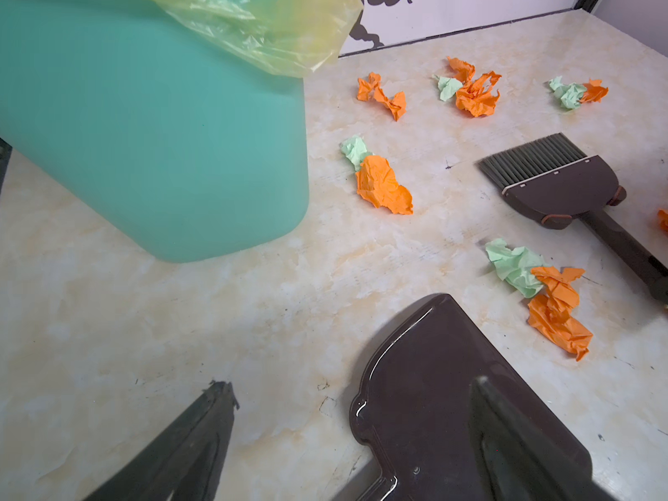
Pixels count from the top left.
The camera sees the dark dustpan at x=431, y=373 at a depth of 250 millimetres.
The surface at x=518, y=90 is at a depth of 453 millimetres.
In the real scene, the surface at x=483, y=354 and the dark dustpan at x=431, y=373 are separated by 54 millimetres, point to point.
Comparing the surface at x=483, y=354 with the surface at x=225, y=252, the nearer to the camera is the surface at x=483, y=354.
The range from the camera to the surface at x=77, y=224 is 333 millimetres.
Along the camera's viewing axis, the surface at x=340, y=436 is 235 millimetres out.
